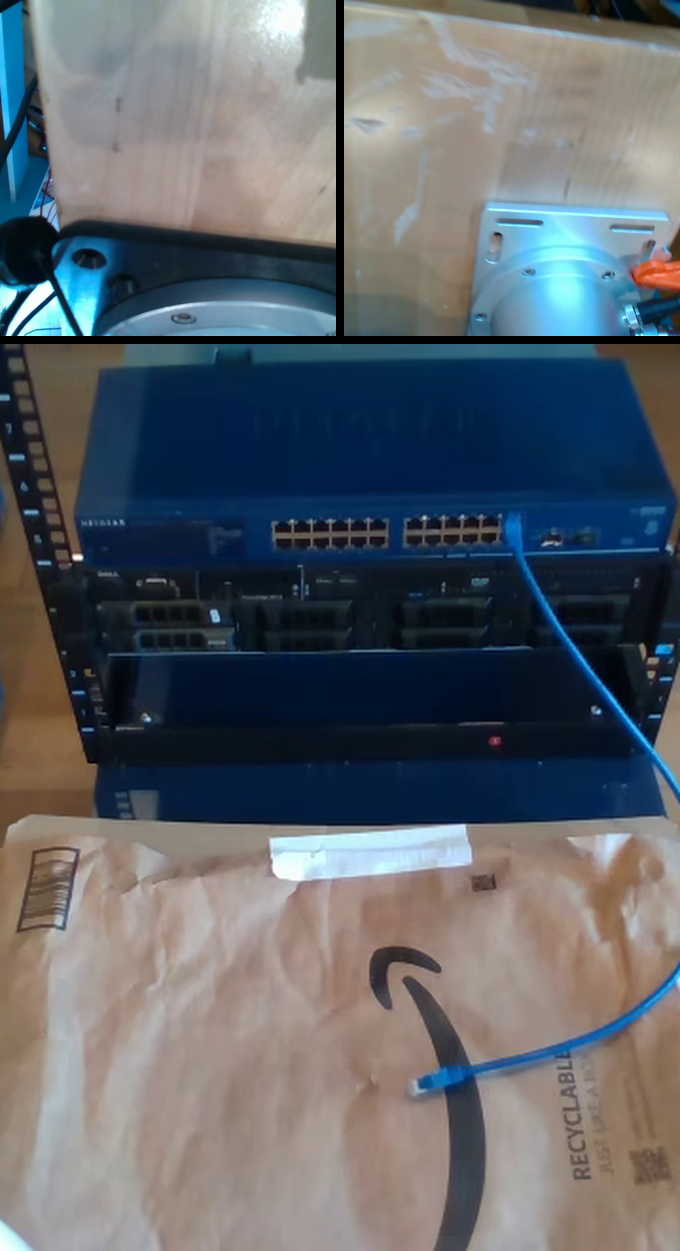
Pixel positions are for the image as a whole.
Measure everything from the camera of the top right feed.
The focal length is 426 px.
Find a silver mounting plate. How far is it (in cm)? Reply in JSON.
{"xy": [574, 232], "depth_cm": 28.1}
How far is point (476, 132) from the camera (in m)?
0.244
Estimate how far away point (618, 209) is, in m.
0.280
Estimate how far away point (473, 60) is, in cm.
22.1
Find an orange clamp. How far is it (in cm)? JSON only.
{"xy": [672, 268], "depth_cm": 29.6}
